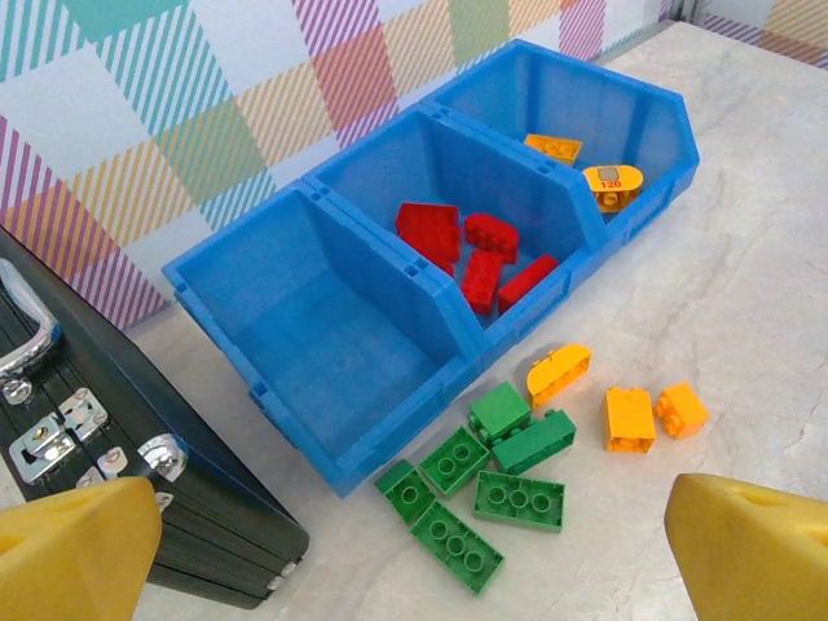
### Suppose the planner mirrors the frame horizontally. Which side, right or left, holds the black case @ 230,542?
right

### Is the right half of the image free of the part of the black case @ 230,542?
yes

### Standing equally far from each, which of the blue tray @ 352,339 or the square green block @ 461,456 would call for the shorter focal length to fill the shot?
the blue tray

